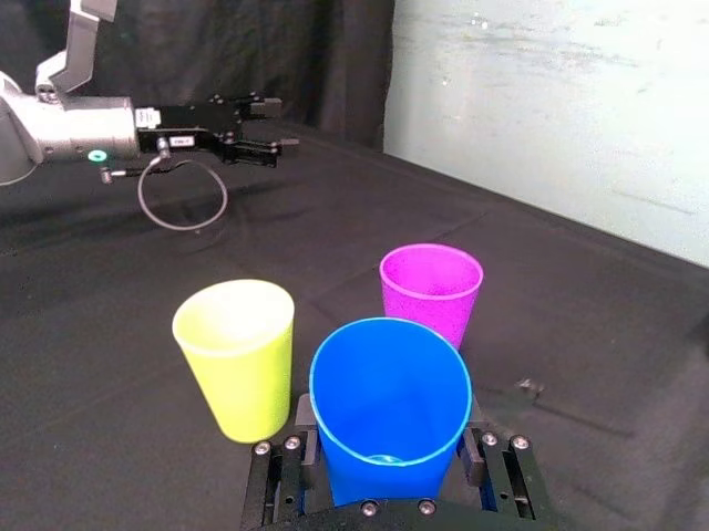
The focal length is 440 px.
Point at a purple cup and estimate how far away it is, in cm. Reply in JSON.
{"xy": [432, 281], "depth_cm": 31.2}
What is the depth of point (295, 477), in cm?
14.4
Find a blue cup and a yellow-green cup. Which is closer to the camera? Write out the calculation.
Blue cup: at (390, 384), depth ≈ 18.5 cm
Yellow-green cup: at (233, 329), depth ≈ 26.1 cm
Depths: 18.5 < 26.1
Answer: blue cup
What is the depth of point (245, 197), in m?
0.572
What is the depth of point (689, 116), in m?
0.604
